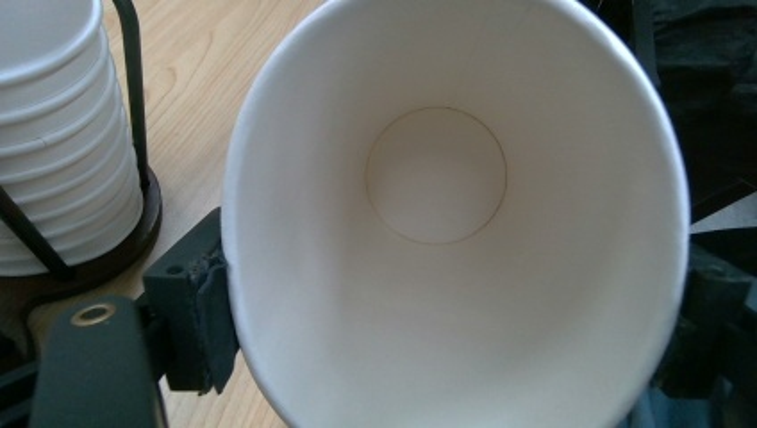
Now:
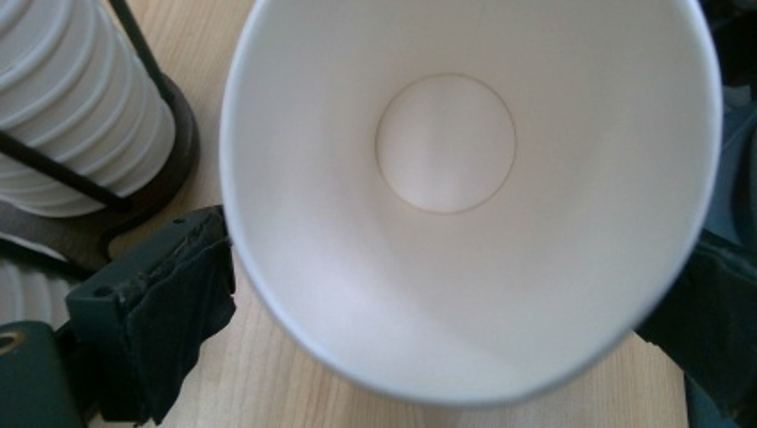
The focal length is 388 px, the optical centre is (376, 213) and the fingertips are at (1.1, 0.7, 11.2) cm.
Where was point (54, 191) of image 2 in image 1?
[3, 248]
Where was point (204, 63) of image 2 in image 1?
[184, 160]
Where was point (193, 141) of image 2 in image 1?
[155, 226]
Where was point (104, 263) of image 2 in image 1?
[21, 329]
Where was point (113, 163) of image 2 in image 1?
[77, 231]
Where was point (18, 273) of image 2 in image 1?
out of view
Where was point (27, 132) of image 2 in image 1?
[20, 188]
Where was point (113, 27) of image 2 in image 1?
[120, 103]
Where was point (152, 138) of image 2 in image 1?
[121, 215]
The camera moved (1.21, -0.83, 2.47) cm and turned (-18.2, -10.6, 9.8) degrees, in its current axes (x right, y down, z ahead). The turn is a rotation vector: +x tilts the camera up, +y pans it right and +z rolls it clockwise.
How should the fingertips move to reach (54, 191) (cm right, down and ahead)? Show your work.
In image 1: (3, 248)
Lens distortion: small
Without the rotation = (3, 248) rotated by (18.2, 10.6, -9.8) degrees = (121, 177)
Shift in x = 121 − 54 = 67 px
Pixels from centre = 121 − 376 = -255 px
Depth = (focal length × move right − pixels from centre × move ahead) ÷ shift = (388 × 1.21 − (-255) × 2.47) ÷ 67 = (469.48 − (-629.85)) ÷ 67 = 1099.33 ÷ 67 = 16.4 cm
Right of the camera ≈ -13.8 cm
Down from the camera ≈ -0.9 cm
Offset = (right, down, depth) − fingertips = (-13.8, -0.9, 16.4) − (1.1, 0.7, 11.2) = (-14.9, -1.6, 5.2) cm
Between the fingers? no
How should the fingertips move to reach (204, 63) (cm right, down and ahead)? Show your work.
In image 1: (184, 160)
Lens distortion: small
Without the rotation = (184, 160) rotated by (18.2, 10.6, -9.8) degrees = (238, 63)
Shift in x = 238 − 204 = 34 px
Pixels from centre = 238 − 376 = -138 px
Depth = (focal length × move right − pixels from centre × move ahead) ÷ shift = (388 × 1.21 − (-138) × 2.47) ÷ 34 = (469.48 − (-340.86)) ÷ 34 = 810.34 ÷ 34 = 23.8 cm
Right of the camera ≈ -10.7 cm
Down from the camera ≈ -9.3 cm
Offset = (right, down, depth) − fingertips = (-10.7, -9.3, 23.8) − (1.1, 0.7, 11.2) = (-11.8, -10.0, 12.6) cm
Between the fingers? no
